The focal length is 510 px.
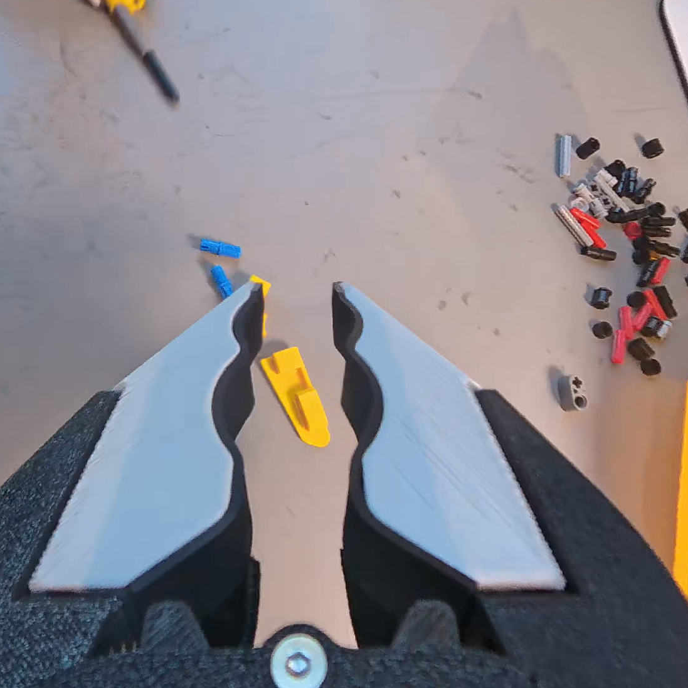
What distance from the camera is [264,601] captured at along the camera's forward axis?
17.2 centimetres

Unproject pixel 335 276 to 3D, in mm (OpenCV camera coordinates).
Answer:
(-5, -29, 210)

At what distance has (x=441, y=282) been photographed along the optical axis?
0.225m

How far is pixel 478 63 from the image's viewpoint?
10.36 inches

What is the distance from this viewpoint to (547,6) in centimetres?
28.9

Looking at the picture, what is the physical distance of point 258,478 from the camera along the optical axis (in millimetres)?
181

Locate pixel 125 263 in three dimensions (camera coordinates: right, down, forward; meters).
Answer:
(-0.083, -0.031, 0.185)

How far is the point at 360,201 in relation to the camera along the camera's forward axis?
0.223m

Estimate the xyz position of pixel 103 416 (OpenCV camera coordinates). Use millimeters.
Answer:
(-42, 13, 85)

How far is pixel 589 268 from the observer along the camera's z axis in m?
0.252

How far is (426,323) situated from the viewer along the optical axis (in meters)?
0.218

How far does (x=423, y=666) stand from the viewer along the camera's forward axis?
5.3 cm
